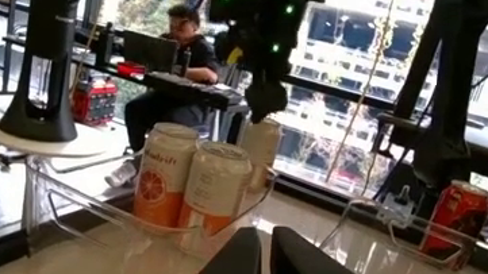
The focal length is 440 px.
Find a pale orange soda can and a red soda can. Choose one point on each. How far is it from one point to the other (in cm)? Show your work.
Pale orange soda can: pixel (172, 143), depth ≈ 46.6 cm
Red soda can: pixel (462, 207), depth ≈ 61.0 cm
Gap across the image ≈ 40.2 cm
Depth gap = 61.0 - 46.6 = 14.4 cm
Distance = sqrt(gap across the image^2 + depth gap^2) = sqrt(40.2^2 + 14.4^2) = 42.7 cm
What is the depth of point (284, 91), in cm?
60.9
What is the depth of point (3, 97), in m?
3.94
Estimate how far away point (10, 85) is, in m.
3.86
